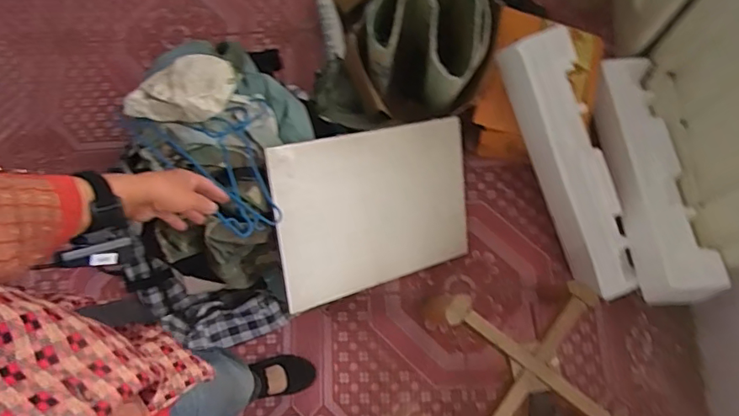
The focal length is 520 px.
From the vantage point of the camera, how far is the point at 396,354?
4.245 feet

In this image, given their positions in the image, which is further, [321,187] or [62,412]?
[321,187]

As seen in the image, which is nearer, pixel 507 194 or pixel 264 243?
pixel 264 243

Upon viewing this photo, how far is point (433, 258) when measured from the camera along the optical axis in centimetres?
125.5

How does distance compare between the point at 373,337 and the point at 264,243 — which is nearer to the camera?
the point at 264,243

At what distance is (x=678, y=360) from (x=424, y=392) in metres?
0.651

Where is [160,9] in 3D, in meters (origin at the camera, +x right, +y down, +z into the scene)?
(-0.641, -0.607, 1.585)

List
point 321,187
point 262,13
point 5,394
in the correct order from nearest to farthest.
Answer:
1. point 5,394
2. point 321,187
3. point 262,13

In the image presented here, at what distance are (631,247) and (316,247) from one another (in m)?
0.738

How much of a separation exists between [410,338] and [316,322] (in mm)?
242

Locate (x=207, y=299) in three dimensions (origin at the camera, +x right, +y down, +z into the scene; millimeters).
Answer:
(-404, 228, 1291)

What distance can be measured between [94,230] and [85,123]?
118.9cm

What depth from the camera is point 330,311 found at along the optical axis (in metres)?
1.317

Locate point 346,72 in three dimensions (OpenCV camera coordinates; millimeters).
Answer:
(-58, -338, 1295)

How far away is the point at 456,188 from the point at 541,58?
0.340 m

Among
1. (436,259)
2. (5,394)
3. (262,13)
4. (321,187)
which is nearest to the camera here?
(5,394)

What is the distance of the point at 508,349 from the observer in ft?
3.143

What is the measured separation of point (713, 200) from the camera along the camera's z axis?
1135 millimetres

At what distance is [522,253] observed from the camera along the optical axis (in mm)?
1330

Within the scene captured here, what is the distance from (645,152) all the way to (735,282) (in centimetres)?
34.8

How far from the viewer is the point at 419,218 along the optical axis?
1210mm

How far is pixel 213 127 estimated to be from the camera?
1.039 meters

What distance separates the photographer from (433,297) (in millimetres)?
1298
